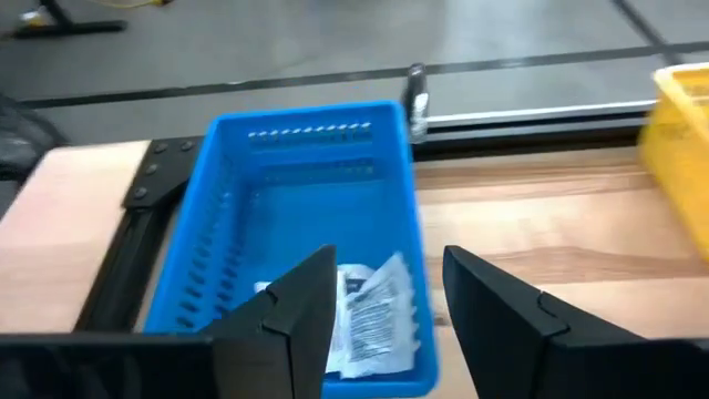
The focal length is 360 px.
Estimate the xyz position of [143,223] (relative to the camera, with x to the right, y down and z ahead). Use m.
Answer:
(-0.135, 0.013, 0.225)

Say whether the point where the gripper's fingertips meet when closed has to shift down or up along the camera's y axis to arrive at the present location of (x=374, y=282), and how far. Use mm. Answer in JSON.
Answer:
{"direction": "down", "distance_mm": 21}

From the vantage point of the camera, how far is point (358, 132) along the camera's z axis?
21.4 centimetres

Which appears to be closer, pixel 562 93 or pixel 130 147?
pixel 130 147

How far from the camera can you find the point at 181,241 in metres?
0.166

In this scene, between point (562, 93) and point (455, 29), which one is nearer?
point (562, 93)

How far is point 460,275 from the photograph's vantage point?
0.289 feet

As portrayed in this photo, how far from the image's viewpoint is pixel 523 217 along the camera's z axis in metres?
0.217

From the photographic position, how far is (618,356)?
0.043m

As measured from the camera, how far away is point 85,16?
2.241m

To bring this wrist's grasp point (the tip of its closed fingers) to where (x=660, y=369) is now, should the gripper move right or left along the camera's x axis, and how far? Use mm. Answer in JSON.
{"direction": "right", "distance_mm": 22}

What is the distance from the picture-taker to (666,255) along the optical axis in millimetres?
198

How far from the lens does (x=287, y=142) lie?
219 millimetres

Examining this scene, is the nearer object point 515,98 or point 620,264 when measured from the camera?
point 620,264

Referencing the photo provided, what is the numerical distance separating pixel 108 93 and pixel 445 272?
7.156 ft

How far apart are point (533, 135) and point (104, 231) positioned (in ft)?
0.982

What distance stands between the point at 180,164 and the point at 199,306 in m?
0.116

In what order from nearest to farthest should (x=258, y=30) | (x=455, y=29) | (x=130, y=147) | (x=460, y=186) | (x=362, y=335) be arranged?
(x=362, y=335) → (x=460, y=186) → (x=130, y=147) → (x=455, y=29) → (x=258, y=30)

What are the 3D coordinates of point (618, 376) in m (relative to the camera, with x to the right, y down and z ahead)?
(0.032, 0.021, 0.043)

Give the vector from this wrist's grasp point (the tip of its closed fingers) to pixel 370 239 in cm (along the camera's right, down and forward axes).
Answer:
(-0.2, 0.3, 10.4)

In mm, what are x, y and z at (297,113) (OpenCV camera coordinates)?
(-34, -51, 206)

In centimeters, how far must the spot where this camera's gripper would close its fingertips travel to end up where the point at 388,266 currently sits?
7.2

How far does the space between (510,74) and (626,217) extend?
5.348 ft

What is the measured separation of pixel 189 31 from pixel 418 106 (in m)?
2.322

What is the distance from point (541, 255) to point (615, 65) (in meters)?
1.888

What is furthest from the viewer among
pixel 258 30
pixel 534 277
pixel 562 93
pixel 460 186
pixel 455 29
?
pixel 258 30

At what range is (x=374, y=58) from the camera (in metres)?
1.805
